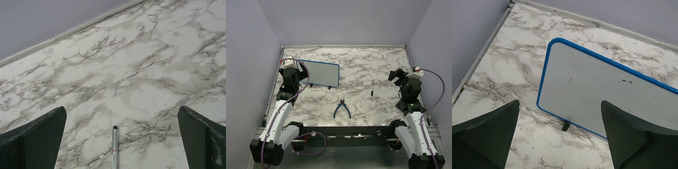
How far from the camera would you say the thin pen at <114, 157> is in cm? No need to be exact. Don't use digits. Answer: Thirty-eight centimetres.
is pixel <149, 0> closer than 93 centimetres to the camera Answer: Yes.
Would pixel <173, 32> be farther from the viewpoint than pixel <10, 8>? Answer: No.
quick q: pixel <203, 65> farther from cam than pixel <52, 17>? Answer: No.
What is the depth value of pixel <128, 1> in cm? No need to be exact. Don't use digits. Answer: Sixty-one centimetres.
Along the viewing direction, how far away is pixel <19, 97> in cm? No need to be exact. Don't use digits. Answer: Fifty-eight centimetres.
